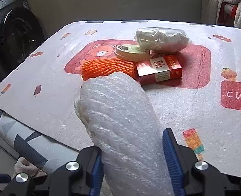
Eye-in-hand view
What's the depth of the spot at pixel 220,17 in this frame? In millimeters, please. 896
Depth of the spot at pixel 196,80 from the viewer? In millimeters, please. 322
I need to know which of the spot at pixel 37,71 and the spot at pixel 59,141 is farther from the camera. spot at pixel 37,71
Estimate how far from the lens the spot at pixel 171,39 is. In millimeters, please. 338
